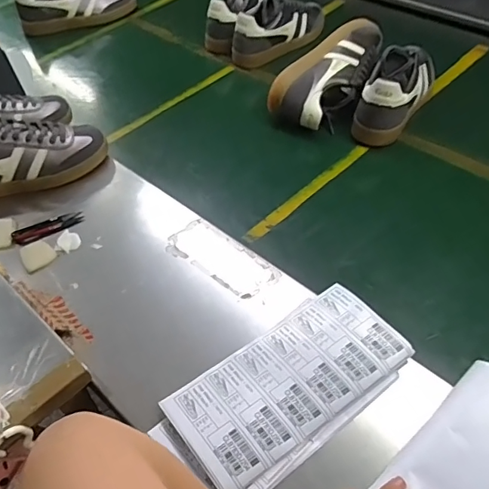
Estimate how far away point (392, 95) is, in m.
0.746
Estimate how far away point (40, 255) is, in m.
0.635
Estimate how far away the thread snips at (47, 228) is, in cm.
66.9
